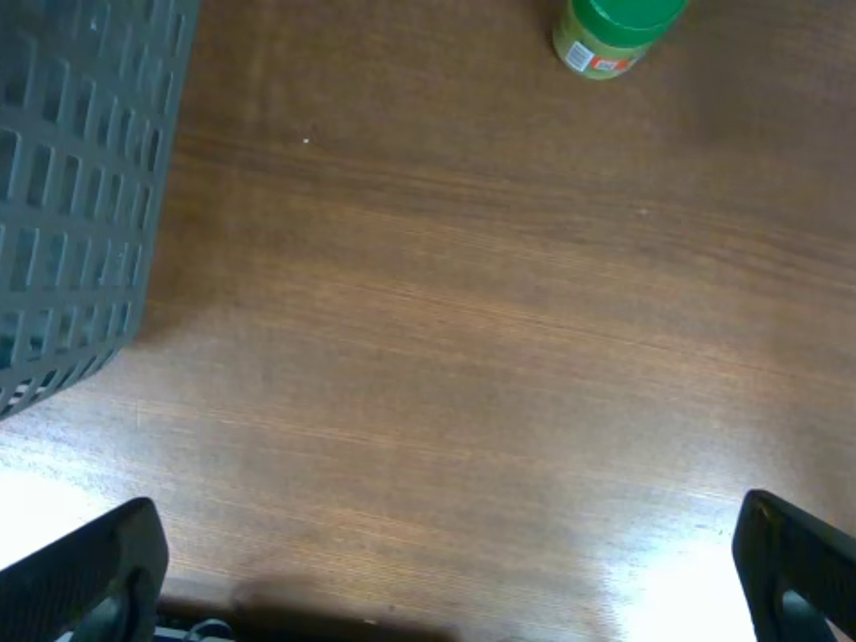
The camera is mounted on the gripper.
The horizontal offset in the image from the tool tip to the green-lidded jar is 91 millimeters right.
Relative to where the jaws point in the wrist view, the dark grey perforated basket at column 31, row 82 is 58 millimeters up.
The along-axis distance from the fingertips to the green-lidded jar works out to 316 millimeters.
The side of the gripper that the dark grey perforated basket is on is the left.
In the gripper's forward direction, the gap from the tips to the dark grey perforated basket measures 174 millimeters.
